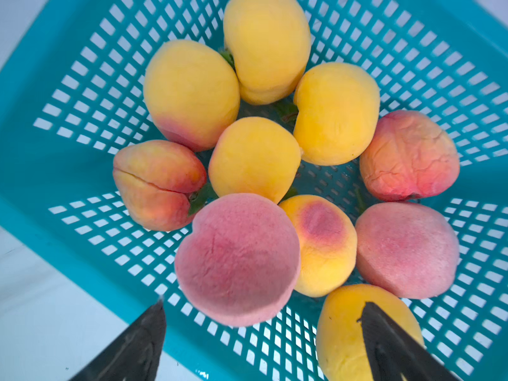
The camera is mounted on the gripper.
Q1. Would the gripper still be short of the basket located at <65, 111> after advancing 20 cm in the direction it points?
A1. no

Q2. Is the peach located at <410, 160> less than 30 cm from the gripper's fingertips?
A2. yes

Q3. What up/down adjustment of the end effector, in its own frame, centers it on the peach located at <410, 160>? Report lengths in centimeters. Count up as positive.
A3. 3.4

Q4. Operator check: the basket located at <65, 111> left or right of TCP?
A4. left

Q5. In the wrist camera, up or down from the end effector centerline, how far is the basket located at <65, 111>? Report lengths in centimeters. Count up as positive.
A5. 6.7

